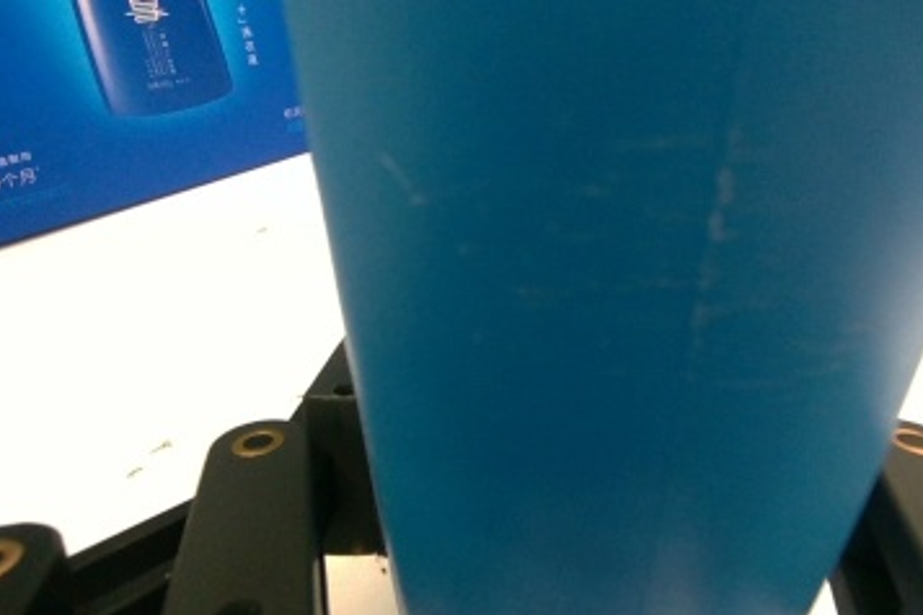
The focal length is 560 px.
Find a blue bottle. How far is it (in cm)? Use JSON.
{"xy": [153, 42], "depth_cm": 29.1}
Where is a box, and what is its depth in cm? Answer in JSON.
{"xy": [125, 96], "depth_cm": 29.1}
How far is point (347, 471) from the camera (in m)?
0.08
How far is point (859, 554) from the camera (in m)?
0.07
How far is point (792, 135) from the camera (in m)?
0.03
